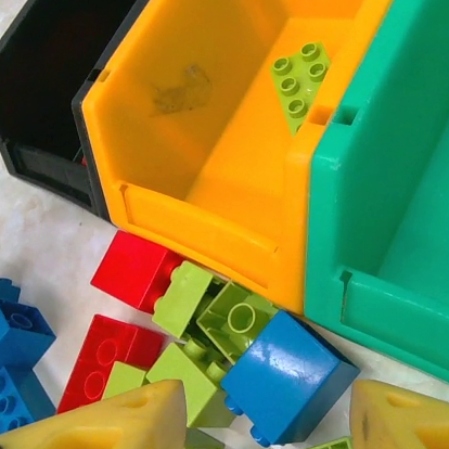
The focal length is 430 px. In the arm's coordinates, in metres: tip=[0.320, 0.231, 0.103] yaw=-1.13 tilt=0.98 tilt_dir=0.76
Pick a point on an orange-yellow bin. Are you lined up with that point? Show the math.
Orange-yellow bin: at (202, 218)
Where the gripper would land if lowered vertically: (366, 421)
Offset right in the image ≈ -0.051 m
Offset up in the image ≈ 0.081 m
Image right, in the arm's axes = (cos(yaw), sin(yaw)) = (cos(-1.13), sin(-1.13)) = (0.427, -0.904)
Image up, in the arm's axes = (-sin(yaw), cos(yaw)) = (0.904, 0.427)
Move = offset right × image right + offset up × image up = -0.051 × (0.427, -0.904) + 0.081 × (0.904, 0.427) = (0.051, 0.081) m
New position = tip + move = (0.320, 0.231) + (0.051, 0.081) = (0.371, 0.312) m
Length of the move = √(0.051² + 0.081²) = 0.096 m
Lined up (within 0.02 m)? 0.096 ≥ 0.02, so no
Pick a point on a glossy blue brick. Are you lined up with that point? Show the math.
Glossy blue brick: at (282, 370)
Where the gripper would land if lowered vertically: (366, 421)
Offset right in the image ≈ -0.023 m
Offset up in the image ≈ 0.017 m
Image right, in the arm's axes = (cos(yaw), sin(yaw)) = (cos(-1.13), sin(-1.13)) = (0.427, -0.904)
Image up, in the arm's axes = (-sin(yaw), cos(yaw)) = (0.904, 0.427)
Move = offset right × image right + offset up × image up = -0.023 × (0.427, -0.904) + 0.017 × (0.904, 0.427) = (0.006, 0.028) m
New position = tip + move = (0.320, 0.231) + (0.006, 0.028) = (0.326, 0.259) m
Length of the move = √(0.006² + 0.028²) = 0.029 m
Lined up (within 0.02 m)? 0.029 ≥ 0.02, so no
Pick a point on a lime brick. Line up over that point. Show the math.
Lime brick: at (298, 79)
Where the gripper would land if lowered vertically: (366, 421)
Offset right in the image ≈ -0.010 m
Offset up in the image ≈ 0.163 m
Image right, in the arm's axes = (cos(yaw), sin(yaw)) = (cos(-1.13), sin(-1.13)) = (0.427, -0.904)
Image up, in the arm's axes = (-sin(yaw), cos(yaw)) = (0.904, 0.427)
Move = offset right × image right + offset up × image up = -0.010 × (0.427, -0.904) + 0.163 × (0.904, 0.427) = (0.143, 0.079) m
New position = tip + move = (0.320, 0.231) + (0.143, 0.079) = (0.463, 0.310) m
Length of the move = √(0.143² + 0.079²) = 0.163 m
Lined up to begin with (within 0.02 m)? 0.163 ≥ 0.02, so no
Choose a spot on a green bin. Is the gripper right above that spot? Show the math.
Green bin: at (428, 311)
Where the gripper would land if lowered vertically: (366, 421)
Offset right in the image ≈ 0.033 m
Offset up in the image ≈ 0.028 m
Image right, in the arm's axes = (cos(yaw), sin(yaw)) = (cos(-1.13), sin(-1.13)) = (0.427, -0.904)
Image up, in the arm's axes = (-sin(yaw), cos(yaw)) = (0.904, 0.427)
Move = offset right × image right + offset up × image up = 0.033 × (0.427, -0.904) + 0.028 × (0.904, 0.427) = (0.039, -0.018) m
New position = tip + move = (0.320, 0.231) + (0.039, -0.018) = (0.359, 0.213) m
Length of the move = √(0.039² + (-0.018)²) = 0.043 m
Lined up (within 0.02 m)? 0.043 ≥ 0.02, so no
